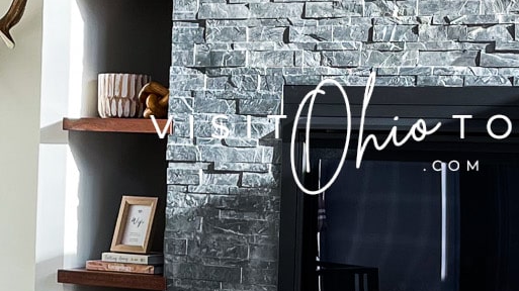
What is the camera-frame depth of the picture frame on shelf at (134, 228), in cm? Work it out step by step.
Edges: (143, 195), (122, 261)
Real span across the line of sight: about 21.9 cm
Span in pixels = sqrt((143 - 122)^2 + (261 - 195)^2) = 69 px
Focal length: about 1560 px
Depth = focal length * real span / span in pixels = 1560 * 21.9 / 69 = 495.1 cm
